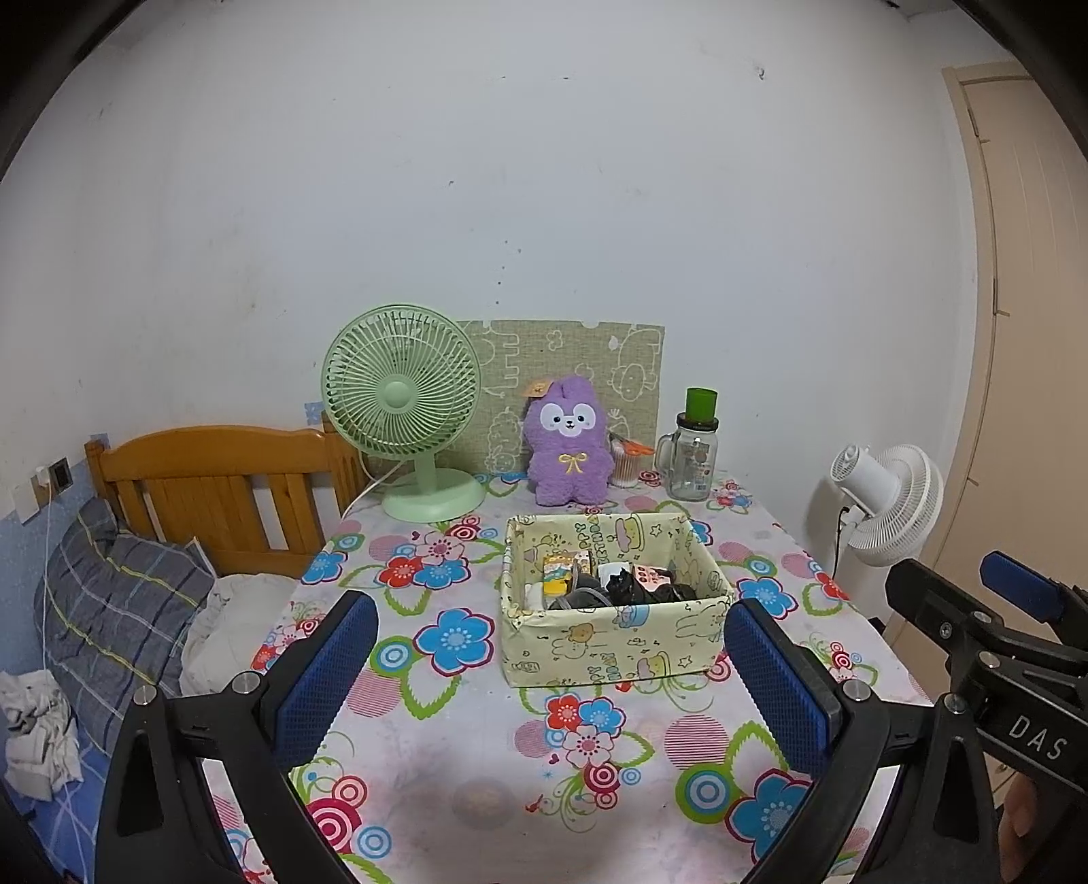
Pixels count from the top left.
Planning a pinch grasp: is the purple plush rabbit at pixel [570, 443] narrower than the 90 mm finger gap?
Nope
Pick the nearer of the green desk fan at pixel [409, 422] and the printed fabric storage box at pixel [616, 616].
The printed fabric storage box
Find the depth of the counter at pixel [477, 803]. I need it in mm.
240 mm
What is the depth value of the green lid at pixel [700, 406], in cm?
64.9 cm
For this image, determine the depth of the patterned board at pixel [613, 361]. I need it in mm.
747 mm
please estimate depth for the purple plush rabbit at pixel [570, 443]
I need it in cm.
67.4 cm
